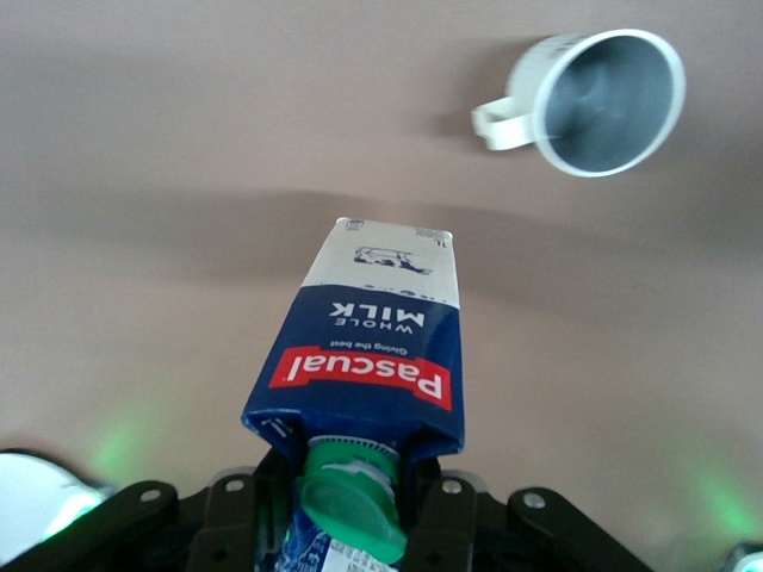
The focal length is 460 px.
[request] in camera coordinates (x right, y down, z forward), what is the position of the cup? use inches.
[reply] (6.2, -5.6, 13.4)
